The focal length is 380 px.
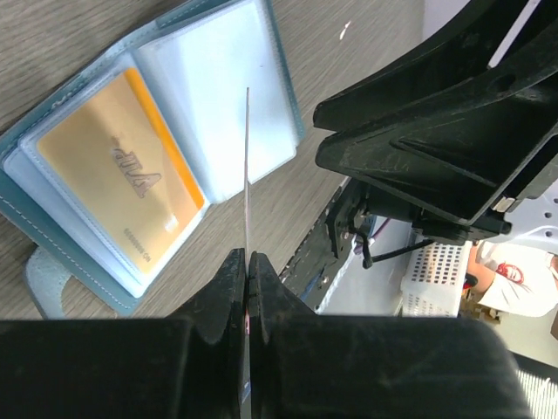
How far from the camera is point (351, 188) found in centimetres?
43.7

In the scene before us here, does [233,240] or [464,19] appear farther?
[233,240]

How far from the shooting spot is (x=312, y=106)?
0.327m

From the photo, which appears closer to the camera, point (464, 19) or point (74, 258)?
point (74, 258)

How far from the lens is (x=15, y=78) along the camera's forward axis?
0.126m

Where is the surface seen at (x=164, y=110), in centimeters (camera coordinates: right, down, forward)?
(-5.4, -4.7, 17.4)

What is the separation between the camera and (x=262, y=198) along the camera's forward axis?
29.0 centimetres

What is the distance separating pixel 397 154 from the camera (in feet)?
0.583

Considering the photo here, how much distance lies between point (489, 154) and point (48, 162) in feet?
0.599

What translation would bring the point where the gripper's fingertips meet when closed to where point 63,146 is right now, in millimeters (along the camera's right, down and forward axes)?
(-67, -43, -13)

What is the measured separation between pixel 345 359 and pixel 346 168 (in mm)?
159

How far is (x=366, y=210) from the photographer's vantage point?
0.471m

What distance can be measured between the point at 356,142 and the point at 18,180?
13.7cm

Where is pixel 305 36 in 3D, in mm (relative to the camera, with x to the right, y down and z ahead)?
(20, -133, 291)

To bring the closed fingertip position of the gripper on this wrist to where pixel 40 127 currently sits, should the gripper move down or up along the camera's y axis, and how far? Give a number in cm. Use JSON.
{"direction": "up", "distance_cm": 4.8}

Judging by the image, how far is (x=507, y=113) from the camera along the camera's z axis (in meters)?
0.160

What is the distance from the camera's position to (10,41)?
12.3 cm

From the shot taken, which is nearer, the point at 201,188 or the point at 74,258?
the point at 74,258

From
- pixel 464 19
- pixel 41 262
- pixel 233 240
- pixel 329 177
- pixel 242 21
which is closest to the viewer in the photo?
pixel 41 262

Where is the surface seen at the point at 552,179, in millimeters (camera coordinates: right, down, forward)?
(121, -13, 174)

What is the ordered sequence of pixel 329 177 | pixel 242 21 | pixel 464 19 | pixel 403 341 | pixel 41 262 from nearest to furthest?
pixel 403 341 → pixel 41 262 → pixel 242 21 → pixel 464 19 → pixel 329 177

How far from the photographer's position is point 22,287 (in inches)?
5.67

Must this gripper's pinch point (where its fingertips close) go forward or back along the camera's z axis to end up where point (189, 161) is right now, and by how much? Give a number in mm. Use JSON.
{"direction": "forward", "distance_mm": 48}

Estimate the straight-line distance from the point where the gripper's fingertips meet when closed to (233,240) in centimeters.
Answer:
12.0

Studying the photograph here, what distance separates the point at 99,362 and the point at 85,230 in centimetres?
13.9

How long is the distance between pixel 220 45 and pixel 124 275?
0.380 ft

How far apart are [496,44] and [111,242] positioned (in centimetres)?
20.6
